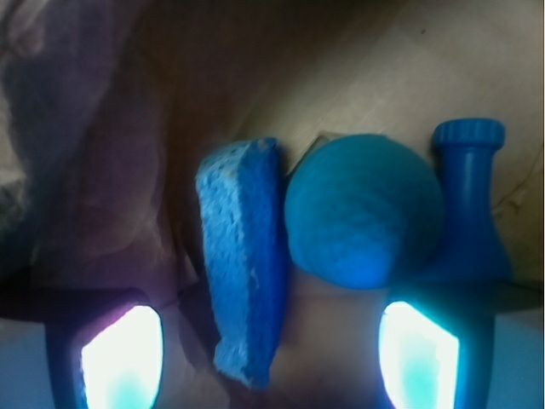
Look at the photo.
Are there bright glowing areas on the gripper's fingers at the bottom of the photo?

Yes, both fingers have bright glowing areas.

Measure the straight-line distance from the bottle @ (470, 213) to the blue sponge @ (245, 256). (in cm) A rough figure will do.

Looks like 6 centimetres.

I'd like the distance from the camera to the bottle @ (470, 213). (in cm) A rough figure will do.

It's roughly 7 centimetres from the lens.

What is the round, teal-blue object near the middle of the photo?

A ball

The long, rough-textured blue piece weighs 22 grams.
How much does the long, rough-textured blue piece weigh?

It weighs 22 grams.

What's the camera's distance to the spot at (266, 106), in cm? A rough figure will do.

9 centimetres, roughly.

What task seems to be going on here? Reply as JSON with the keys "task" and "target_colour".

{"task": "reaching to pick up an object", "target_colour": "blue"}

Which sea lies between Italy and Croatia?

The Adriatic Sea lies between Italy and Croatia.

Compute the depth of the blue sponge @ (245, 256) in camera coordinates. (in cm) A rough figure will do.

The depth is 7 centimetres.

